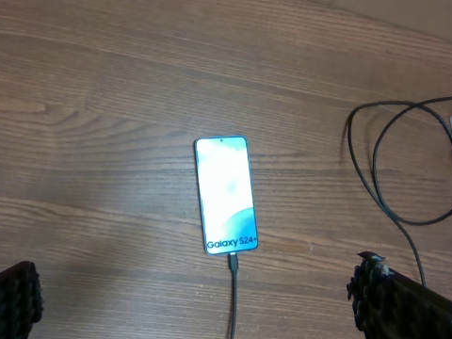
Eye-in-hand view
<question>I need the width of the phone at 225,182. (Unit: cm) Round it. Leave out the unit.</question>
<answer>7</answer>
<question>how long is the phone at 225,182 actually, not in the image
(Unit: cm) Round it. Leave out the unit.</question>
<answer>16</answer>
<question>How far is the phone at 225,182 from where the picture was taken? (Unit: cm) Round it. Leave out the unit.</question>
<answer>42</answer>
